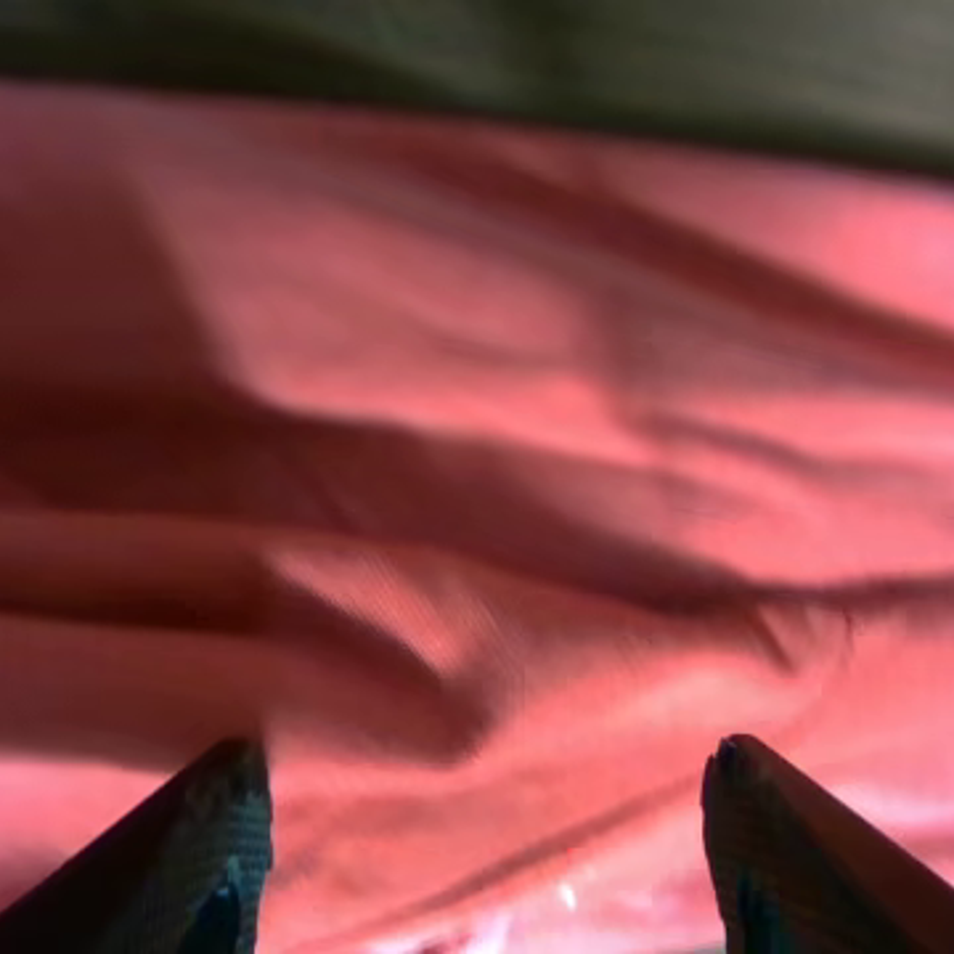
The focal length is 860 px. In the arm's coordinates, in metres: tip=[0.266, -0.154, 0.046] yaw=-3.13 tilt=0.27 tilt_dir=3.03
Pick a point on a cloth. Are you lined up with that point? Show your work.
Cloth: pixel (486, 459)
Spot straight below the gripper: (426, 618)
Error right in the picture: about 0.013 m
Error up in the picture: about 0.015 m
Picture right, in the arm's axes = (cos(yaw), sin(yaw)) = (cos(-3.13), sin(-3.13)) = (-1.000, -0.012)
Picture up, in the arm's axes = (-sin(yaw), cos(yaw)) = (0.012, -1.000)
Move = error right * picture right + error up * picture up = 0.013 * (-1.000, -0.012) + 0.015 * (0.012, -1.000) = (-0.013, -0.015) m
Goal = tip + move = (0.266, -0.154) + (-0.013, -0.015) = (0.253, -0.169) m
Distance to move = sqrt((-0.013)^2 + (-0.015)^2) = 0.01985 m
Lined up (within 0.02 m)? 0.01985 < 0.02, so yes
